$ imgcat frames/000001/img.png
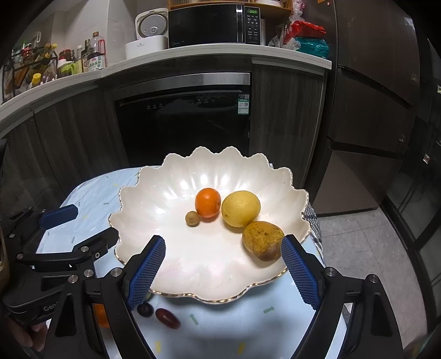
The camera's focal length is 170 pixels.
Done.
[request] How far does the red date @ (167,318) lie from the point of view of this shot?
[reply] 14.8 cm
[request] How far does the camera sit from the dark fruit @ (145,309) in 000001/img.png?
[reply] 15.6 cm
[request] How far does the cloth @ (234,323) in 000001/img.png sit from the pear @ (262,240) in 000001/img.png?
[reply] 10.9 cm
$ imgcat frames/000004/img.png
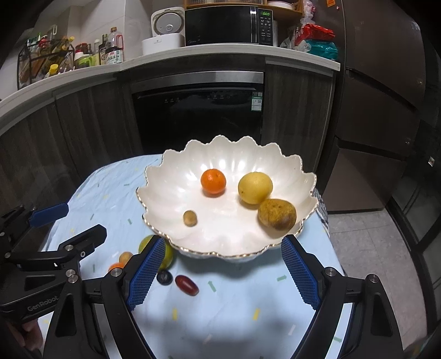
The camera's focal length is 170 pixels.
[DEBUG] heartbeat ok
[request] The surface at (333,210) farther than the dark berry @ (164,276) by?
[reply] 68.3 cm
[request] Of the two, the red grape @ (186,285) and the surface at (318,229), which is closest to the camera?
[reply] the red grape @ (186,285)
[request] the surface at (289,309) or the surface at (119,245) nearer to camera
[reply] the surface at (289,309)
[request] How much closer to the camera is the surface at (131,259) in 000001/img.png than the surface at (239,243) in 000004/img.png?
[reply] 15.0 cm
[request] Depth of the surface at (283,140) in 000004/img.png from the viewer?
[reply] 74.9 cm
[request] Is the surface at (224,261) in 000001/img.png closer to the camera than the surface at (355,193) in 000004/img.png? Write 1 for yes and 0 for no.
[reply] 1
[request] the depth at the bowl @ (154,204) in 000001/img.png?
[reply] 28.7 cm
